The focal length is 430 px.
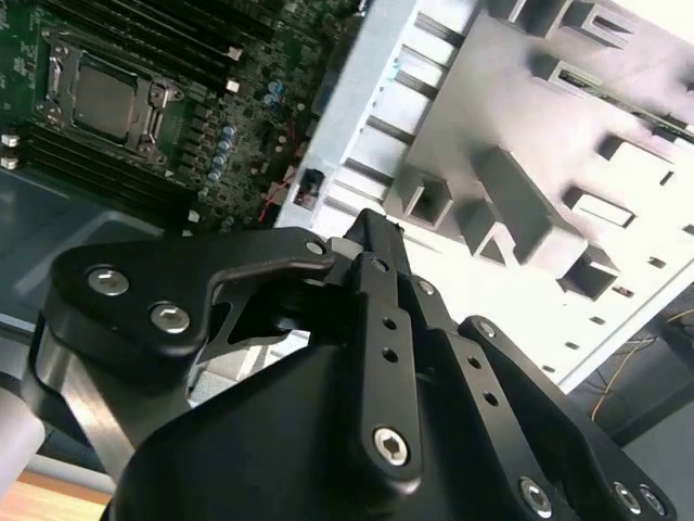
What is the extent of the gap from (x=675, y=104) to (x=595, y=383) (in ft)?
5.168

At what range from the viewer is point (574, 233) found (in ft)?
0.765

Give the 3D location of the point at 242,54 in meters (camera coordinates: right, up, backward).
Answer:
(-0.071, 0.139, -0.294)

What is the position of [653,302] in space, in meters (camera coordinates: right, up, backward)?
(0.311, -0.046, -0.429)

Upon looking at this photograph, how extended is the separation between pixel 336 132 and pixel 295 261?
92 mm

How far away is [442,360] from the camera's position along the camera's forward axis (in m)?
0.099

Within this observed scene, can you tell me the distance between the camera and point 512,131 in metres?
0.338

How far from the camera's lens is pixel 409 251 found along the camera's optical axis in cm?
40.7

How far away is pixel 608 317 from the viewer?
44.2cm

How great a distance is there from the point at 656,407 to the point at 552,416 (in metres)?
2.042

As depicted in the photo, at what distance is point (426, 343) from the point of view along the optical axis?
0.108m

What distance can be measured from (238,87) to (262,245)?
23.5cm

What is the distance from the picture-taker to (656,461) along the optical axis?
1631 millimetres

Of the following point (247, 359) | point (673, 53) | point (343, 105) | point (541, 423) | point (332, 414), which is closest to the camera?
point (332, 414)

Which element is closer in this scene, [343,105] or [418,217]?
[343,105]

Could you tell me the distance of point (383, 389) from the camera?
0.076 m

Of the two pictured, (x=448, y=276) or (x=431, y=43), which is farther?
(x=448, y=276)

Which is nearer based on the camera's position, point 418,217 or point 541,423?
point 541,423

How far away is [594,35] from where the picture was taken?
0.281 metres

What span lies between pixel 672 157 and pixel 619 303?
15.7 centimetres

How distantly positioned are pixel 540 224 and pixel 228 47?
0.238m

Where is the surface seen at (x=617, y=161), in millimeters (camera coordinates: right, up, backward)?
(214, 76, -335)

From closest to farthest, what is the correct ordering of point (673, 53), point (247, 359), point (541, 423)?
point (541, 423)
point (247, 359)
point (673, 53)
